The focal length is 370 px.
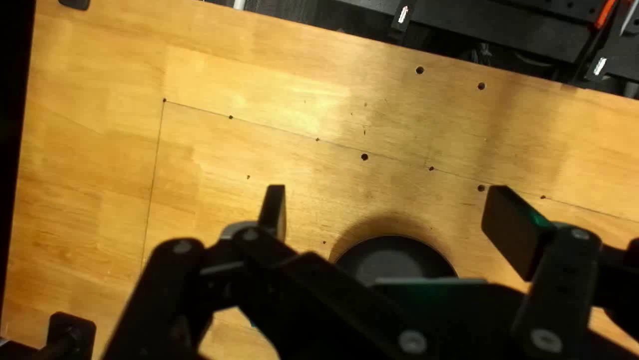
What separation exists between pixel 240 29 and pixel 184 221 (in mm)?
314

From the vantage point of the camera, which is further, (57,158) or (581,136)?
(57,158)

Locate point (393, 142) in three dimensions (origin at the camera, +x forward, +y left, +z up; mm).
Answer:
(536, -105, 58)

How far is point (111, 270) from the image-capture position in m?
0.633

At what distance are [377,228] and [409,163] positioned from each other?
108 mm

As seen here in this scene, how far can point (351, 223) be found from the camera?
556 millimetres

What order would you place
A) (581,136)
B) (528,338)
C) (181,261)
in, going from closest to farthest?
1. (528,338)
2. (181,261)
3. (581,136)

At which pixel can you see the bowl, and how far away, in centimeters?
[392,257], 54.6 centimeters

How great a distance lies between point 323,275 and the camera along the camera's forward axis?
0.088m

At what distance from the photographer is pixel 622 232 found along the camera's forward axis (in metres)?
0.507

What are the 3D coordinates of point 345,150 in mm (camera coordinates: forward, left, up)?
(547, -36, 47)

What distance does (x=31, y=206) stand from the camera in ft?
2.111

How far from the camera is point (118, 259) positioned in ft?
2.066

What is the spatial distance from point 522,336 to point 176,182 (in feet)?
1.936

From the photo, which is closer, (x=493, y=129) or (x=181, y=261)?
(x=181, y=261)

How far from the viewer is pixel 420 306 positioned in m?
0.087

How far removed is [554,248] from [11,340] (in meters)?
0.917

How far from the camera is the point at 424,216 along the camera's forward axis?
1.768 feet
